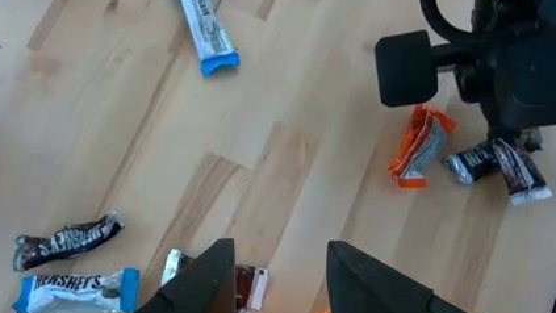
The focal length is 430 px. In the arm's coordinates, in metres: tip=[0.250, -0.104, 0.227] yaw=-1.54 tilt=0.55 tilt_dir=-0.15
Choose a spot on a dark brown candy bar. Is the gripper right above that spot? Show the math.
Dark brown candy bar: at (78, 238)
Going straight down, the gripper lands at: (225, 264)
Gap right in the image ≈ -0.111 m
Gap up in the image ≈ 0.019 m
Image right, in the arm's axes = (cos(yaw), sin(yaw)) = (cos(-1.54), sin(-1.54)) = (0.031, -1.000)
Image up, in the arm's axes = (-sin(yaw), cos(yaw)) = (1.000, 0.031)
Move = gap right × image right + gap up × image up = -0.111 × (0.031, -1.000) + 0.019 × (1.000, 0.031) = (0.016, 0.112) m
New position = tip + move = (0.250, -0.104) + (0.016, 0.112) = (0.266, 0.008) m
Length of the move = √(0.016² + 0.112²) = 0.113 m
Lined up (within 0.02 m)? 0.113 ≥ 0.02, so no
